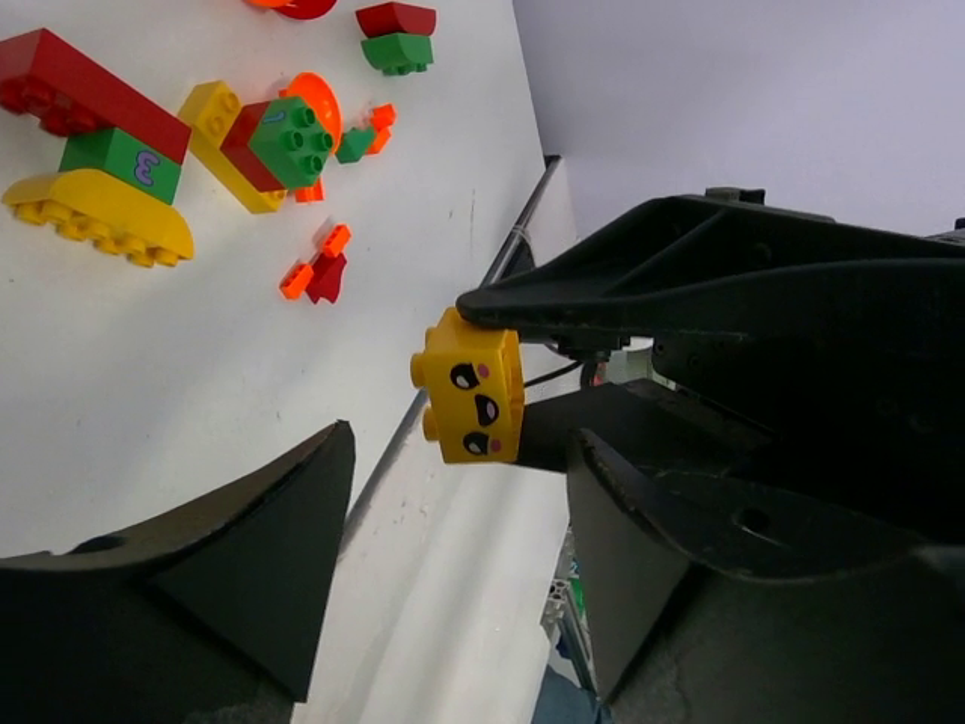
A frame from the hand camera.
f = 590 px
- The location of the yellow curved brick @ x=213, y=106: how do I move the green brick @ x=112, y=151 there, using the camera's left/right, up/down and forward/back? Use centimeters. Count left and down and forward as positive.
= (-1.5, -4.3, 5.6)
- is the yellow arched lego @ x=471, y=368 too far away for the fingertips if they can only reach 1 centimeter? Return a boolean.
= true
